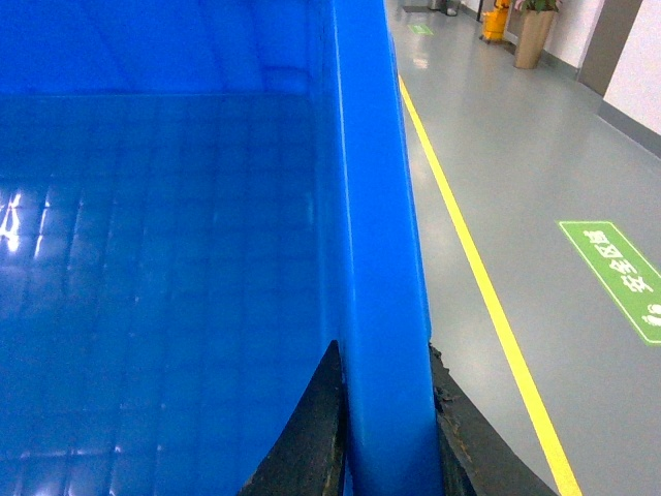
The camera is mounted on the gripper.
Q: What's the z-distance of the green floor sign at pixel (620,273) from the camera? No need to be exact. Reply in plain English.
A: The camera is separated from the green floor sign at pixel (620,273) by 69 in.
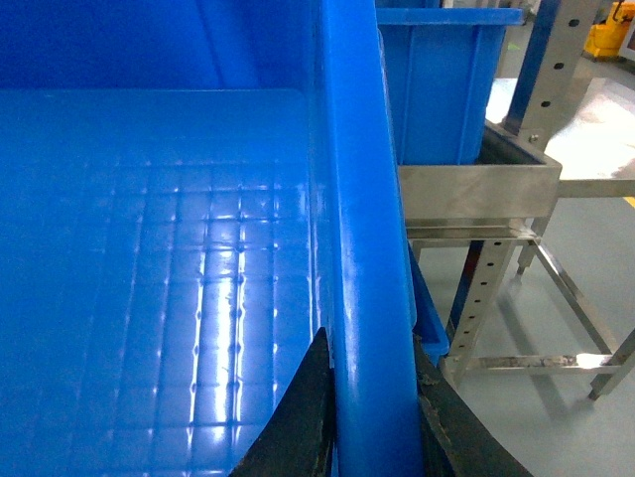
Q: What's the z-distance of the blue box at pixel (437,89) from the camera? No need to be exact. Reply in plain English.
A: The camera is separated from the blue box at pixel (437,89) by 16 in.
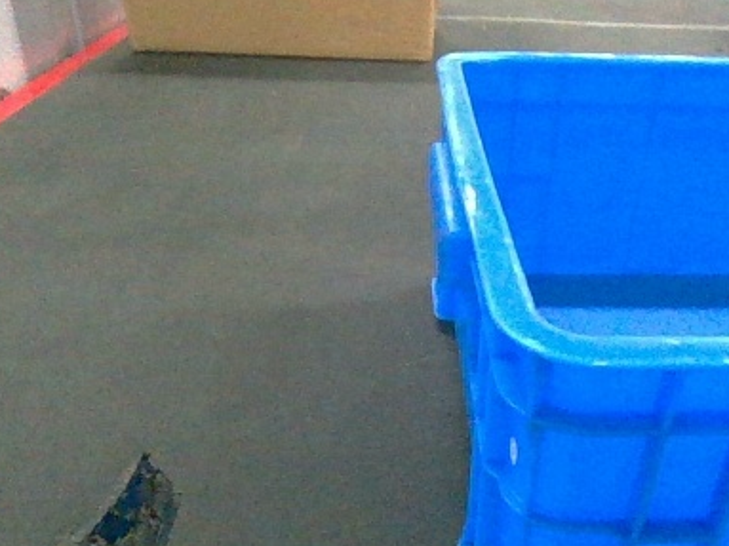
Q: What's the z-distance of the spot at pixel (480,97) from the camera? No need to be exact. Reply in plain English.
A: The camera is separated from the spot at pixel (480,97) by 19 in.
